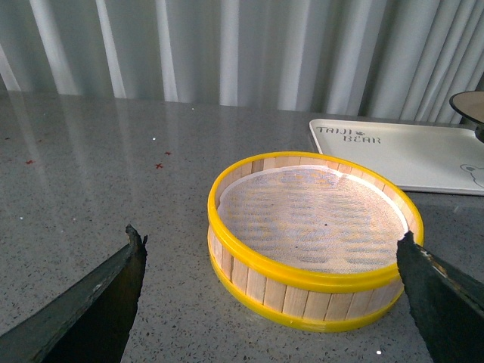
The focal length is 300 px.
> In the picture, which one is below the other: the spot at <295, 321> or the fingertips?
The spot at <295, 321>
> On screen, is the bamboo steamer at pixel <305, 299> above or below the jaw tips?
Below
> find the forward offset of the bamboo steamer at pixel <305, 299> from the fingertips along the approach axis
88 mm
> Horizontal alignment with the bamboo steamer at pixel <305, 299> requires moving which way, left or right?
Right
